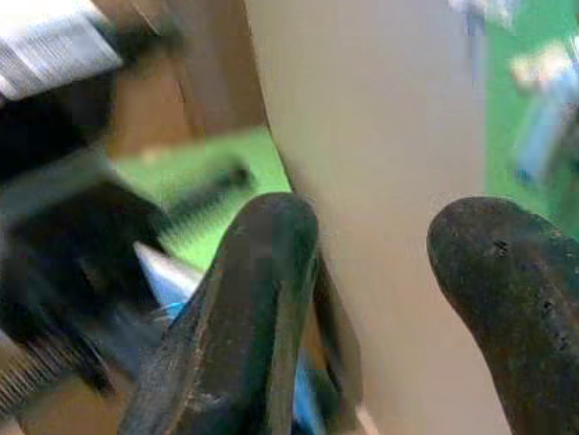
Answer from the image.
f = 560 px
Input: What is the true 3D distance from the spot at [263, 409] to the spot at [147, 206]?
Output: Roughly 12.0 centimeters in a straight line.
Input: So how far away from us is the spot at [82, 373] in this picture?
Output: About 16.3 centimeters.
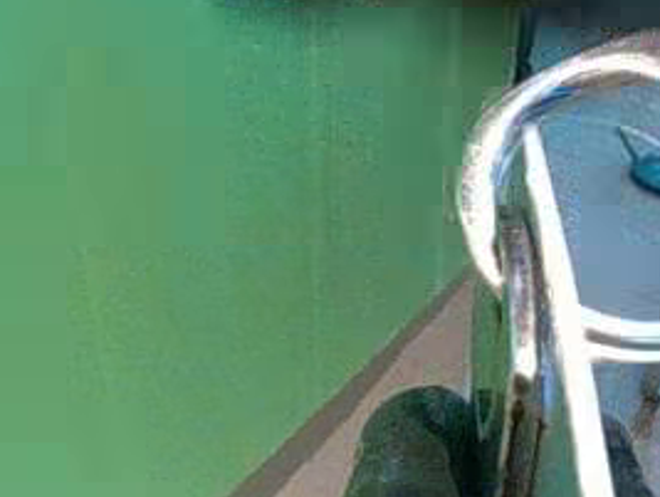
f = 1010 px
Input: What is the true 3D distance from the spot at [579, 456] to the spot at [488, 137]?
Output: Roughly 3.1 centimeters in a straight line.
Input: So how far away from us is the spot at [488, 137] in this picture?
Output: About 7.7 centimeters.
